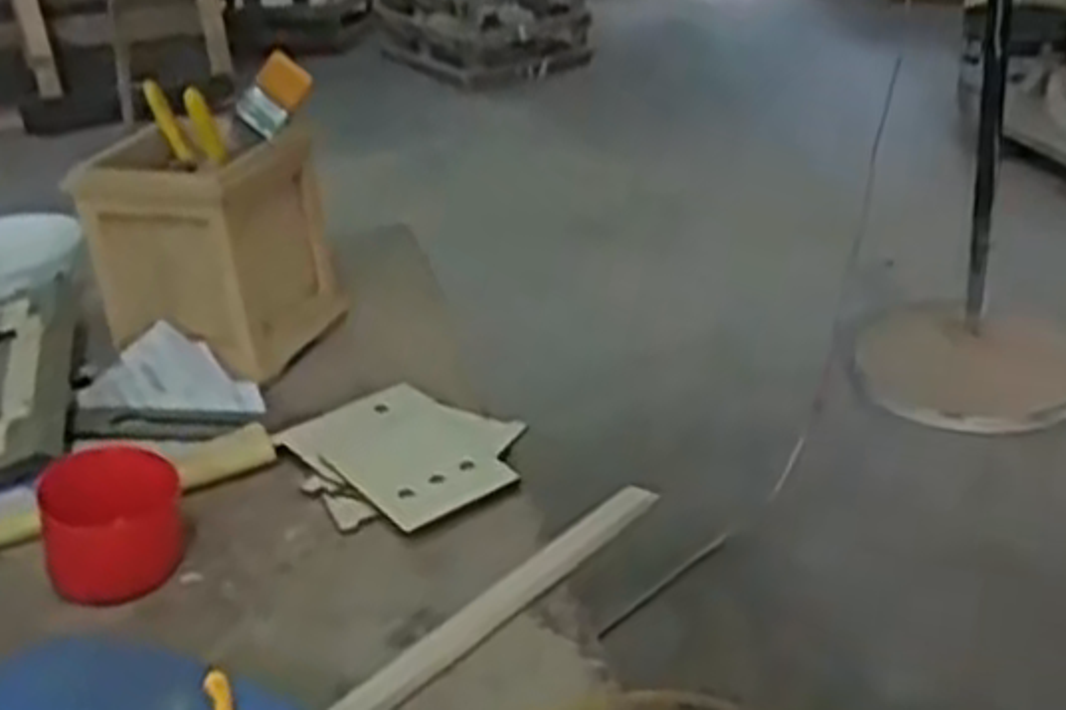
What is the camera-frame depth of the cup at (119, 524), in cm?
64.0
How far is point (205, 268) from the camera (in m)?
0.75
